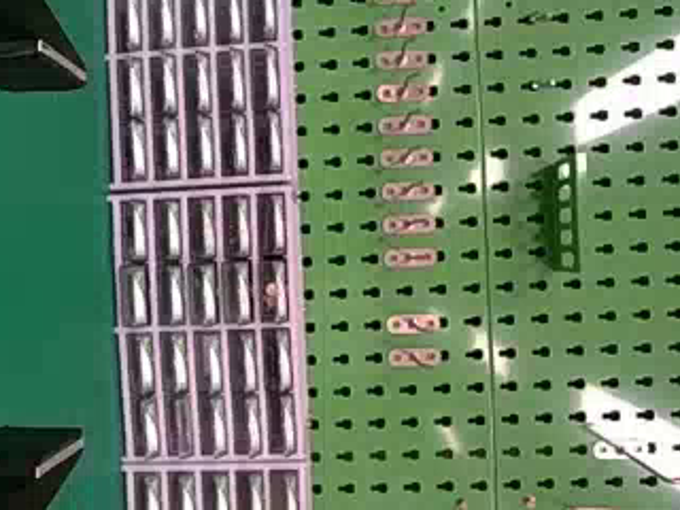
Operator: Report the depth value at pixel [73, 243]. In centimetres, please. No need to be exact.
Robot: 46
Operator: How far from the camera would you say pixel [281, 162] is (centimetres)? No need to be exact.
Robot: 55
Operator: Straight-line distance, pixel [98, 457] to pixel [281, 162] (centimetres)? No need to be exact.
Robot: 40
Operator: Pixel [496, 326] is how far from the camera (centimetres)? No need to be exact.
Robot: 70
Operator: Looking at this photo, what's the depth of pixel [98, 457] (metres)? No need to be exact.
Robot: 0.49
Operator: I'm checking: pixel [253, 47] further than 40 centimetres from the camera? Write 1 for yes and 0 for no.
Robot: 1
